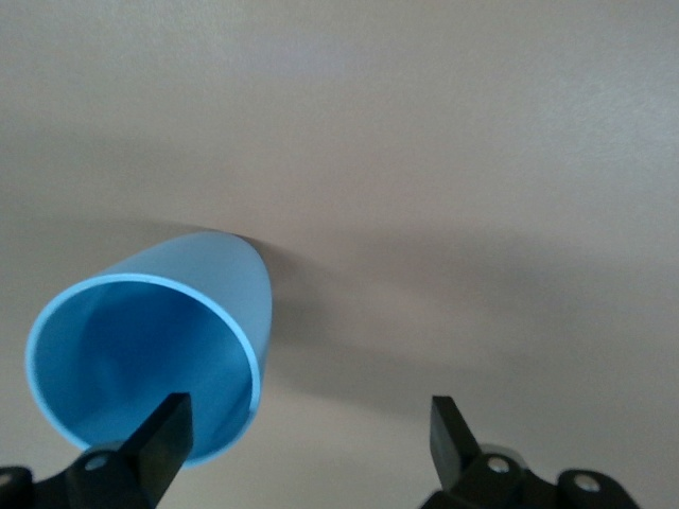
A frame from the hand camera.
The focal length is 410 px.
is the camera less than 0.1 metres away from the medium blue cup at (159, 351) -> no
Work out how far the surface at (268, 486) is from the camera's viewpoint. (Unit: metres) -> 0.286 metres
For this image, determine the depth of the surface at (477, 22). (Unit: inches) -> 7.8 inches
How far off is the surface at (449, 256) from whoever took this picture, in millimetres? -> 233 millimetres
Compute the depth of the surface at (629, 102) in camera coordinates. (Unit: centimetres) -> 20.8 centimetres
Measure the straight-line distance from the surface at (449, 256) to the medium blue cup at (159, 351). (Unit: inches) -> 6.3 inches
